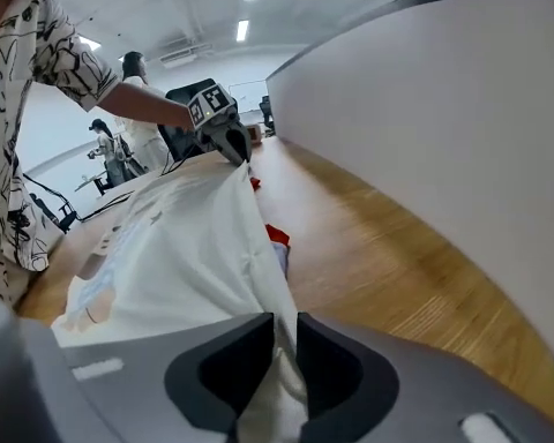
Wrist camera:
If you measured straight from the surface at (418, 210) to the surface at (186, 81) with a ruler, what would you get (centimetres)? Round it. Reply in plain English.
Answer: That's roughly 626 centimetres.
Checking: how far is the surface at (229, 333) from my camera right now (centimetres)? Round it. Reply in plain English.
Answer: It's roughly 7 centimetres from the lens.
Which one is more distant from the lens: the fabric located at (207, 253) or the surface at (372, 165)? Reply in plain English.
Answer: My answer is the surface at (372, 165).
